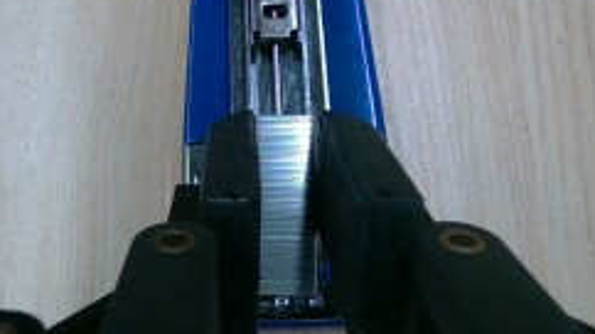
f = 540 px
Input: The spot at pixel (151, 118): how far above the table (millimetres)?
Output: ~0 millimeters.
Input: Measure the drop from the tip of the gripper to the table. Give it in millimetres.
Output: ~45 millimeters.
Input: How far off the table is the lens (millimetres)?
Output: ~155 millimeters.
